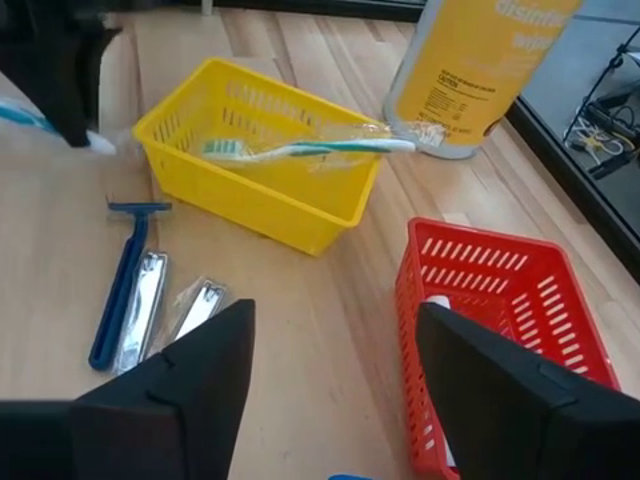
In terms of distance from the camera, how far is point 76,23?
0.266m

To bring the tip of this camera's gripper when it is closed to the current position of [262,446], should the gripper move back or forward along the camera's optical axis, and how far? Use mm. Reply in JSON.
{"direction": "forward", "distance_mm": 121}

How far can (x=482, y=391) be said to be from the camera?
75 millimetres

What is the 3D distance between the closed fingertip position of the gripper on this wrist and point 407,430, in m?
0.179

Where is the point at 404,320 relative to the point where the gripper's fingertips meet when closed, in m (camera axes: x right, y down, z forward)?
(0.047, 0.033, 0.170)

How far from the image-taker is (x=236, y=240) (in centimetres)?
30.7

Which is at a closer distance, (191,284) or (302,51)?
(191,284)

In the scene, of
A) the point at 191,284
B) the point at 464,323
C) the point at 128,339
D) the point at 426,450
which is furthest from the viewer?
the point at 191,284

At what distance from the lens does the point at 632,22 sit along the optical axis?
11.497ft

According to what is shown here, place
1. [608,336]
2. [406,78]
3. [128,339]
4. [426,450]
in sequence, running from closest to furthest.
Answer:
[426,450] < [128,339] < [608,336] < [406,78]

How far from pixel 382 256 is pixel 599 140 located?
8.003ft

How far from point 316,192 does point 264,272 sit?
0.080m

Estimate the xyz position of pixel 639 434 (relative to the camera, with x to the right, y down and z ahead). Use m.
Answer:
(0.033, 0.020, 0.045)

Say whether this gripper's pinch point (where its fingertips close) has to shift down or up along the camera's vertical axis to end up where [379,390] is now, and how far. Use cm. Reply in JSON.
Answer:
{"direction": "down", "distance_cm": 7.3}

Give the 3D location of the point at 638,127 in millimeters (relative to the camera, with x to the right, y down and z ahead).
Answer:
(1744, -618, 2415)

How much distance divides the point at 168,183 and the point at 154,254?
52 mm

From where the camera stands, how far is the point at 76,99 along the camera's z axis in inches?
10.77

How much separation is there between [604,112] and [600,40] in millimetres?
1192

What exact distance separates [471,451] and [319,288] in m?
0.222

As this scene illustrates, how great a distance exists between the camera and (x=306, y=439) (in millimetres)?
238

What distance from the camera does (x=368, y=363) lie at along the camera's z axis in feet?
0.906

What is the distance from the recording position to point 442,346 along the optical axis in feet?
0.298

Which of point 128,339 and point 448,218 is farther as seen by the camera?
point 448,218

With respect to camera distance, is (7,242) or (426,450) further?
(7,242)

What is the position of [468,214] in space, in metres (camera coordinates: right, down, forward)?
(0.132, -0.023, 0.389)

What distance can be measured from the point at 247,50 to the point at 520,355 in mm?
460

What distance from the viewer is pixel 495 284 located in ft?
1.043
